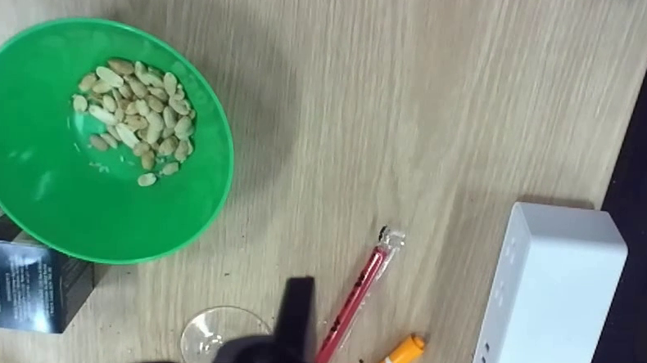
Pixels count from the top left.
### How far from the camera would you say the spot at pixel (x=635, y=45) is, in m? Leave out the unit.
0.447

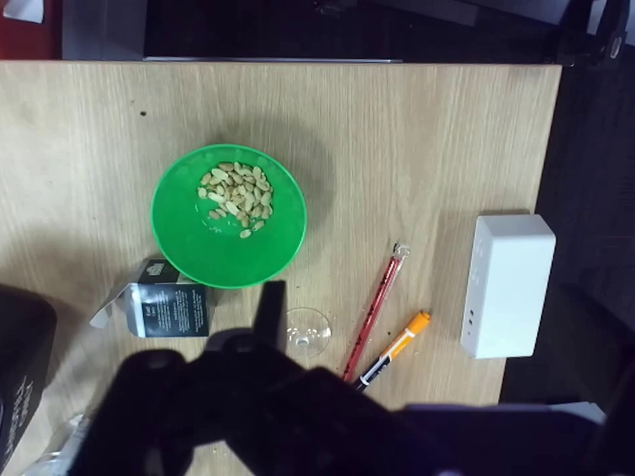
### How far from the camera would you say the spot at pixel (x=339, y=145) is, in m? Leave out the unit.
0.559

